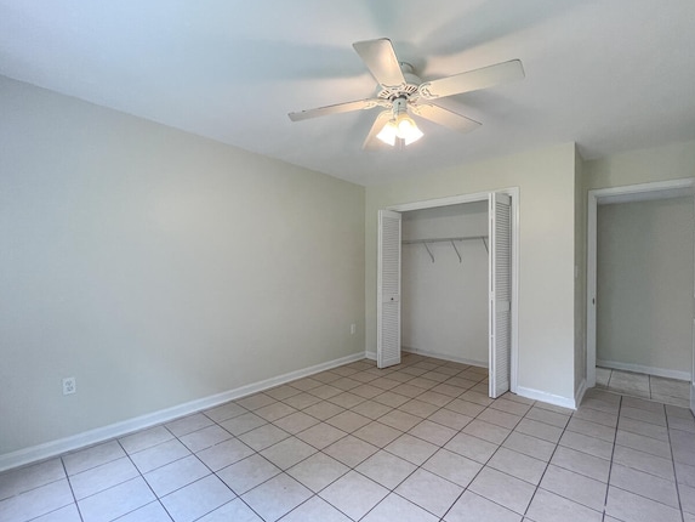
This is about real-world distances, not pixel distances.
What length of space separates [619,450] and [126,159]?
4.29 meters

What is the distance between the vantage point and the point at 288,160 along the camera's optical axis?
3692 millimetres

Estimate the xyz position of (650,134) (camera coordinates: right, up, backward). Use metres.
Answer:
(2.63, 1.09, -2.76)

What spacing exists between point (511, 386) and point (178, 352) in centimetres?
326

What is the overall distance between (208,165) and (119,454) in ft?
7.89

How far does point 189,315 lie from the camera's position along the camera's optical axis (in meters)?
2.97

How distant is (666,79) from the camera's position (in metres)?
1.97

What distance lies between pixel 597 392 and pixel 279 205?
12.9 ft

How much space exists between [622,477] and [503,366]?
1.39m

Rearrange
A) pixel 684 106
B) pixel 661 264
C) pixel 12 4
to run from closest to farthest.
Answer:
pixel 12 4
pixel 684 106
pixel 661 264

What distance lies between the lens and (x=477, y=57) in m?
1.82

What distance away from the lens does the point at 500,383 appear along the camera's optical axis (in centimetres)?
325

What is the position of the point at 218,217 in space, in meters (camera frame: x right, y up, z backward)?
(-1.23, 0.41, -3.18)

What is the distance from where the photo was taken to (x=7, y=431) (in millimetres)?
2130

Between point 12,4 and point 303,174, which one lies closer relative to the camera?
point 12,4

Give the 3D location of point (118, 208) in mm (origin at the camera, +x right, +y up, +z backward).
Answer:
(-1770, 403, -2604)

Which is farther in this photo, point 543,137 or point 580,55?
point 543,137

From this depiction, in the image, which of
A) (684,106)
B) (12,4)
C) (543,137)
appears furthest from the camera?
(543,137)

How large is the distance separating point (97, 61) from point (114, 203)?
0.99 m

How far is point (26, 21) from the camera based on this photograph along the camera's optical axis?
5.55ft

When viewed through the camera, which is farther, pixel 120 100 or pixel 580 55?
pixel 120 100

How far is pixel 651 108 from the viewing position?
2323 millimetres

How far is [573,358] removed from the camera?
289 cm
